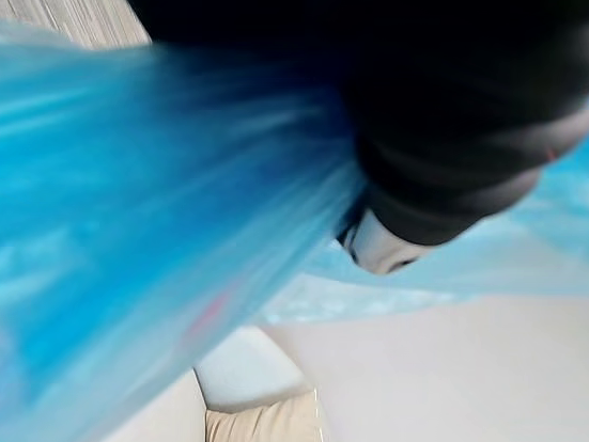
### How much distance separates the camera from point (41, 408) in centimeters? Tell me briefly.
The depth of point (41, 408) is 12.8 centimetres.

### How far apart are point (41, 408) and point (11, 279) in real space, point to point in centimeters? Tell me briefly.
As the crow flies, point (41, 408) to point (11, 279) is 9.6 centimetres.

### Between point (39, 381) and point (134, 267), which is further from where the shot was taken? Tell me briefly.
Ranking point (134, 267) and point (39, 381) by depth, the farther comes out as point (39, 381).

